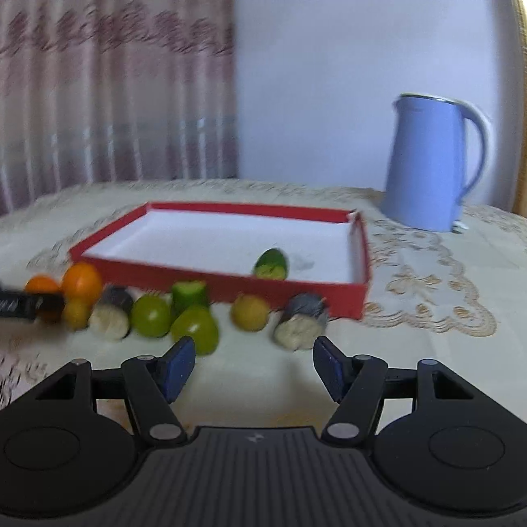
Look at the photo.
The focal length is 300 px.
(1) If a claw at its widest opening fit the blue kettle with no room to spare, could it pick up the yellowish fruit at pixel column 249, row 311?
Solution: yes
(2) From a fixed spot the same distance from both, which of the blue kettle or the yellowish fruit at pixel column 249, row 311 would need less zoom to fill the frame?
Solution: the blue kettle
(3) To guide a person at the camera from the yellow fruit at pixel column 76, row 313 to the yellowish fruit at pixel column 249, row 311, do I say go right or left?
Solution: right
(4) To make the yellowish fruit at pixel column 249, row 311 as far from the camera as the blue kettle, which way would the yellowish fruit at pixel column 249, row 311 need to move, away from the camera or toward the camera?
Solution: away from the camera
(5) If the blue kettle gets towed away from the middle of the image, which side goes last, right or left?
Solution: left
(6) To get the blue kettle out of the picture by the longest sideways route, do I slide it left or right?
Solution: left
